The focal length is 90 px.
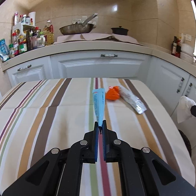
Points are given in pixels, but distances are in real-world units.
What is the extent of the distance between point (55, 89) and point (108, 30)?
102.1cm

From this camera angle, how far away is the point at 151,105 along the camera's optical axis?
274mm

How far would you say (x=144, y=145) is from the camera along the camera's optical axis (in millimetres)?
161

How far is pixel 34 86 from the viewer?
0.380m

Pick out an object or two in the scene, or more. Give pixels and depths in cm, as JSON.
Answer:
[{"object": "long white wrapper", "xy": [131, 100], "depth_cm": 26.6}, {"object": "blue packet", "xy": [98, 103], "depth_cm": 13.8}, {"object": "orange wrapper", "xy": [112, 95], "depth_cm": 27.4}, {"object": "black pot", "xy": [119, 30], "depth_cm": 70.9}, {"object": "pan", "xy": [76, 29], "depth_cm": 57.6}, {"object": "striped tablecloth", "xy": [38, 120], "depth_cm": 21.3}]

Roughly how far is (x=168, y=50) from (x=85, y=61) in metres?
0.901

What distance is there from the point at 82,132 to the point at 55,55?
1.682ft

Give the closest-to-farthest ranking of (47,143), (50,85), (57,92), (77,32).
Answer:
(47,143)
(57,92)
(50,85)
(77,32)

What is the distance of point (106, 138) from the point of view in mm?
81

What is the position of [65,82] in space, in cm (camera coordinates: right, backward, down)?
(-14.9, -40.0, -7.0)

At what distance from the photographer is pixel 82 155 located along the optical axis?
64 millimetres

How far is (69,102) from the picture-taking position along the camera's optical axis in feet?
0.925

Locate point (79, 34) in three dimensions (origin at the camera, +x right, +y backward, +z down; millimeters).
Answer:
(-152, -602, -505)

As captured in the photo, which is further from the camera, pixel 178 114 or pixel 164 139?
pixel 178 114

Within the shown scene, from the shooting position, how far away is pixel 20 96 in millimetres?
313

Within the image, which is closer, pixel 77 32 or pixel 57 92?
pixel 57 92

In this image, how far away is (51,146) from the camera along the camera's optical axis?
0.159 meters

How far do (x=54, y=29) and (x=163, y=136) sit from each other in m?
1.255
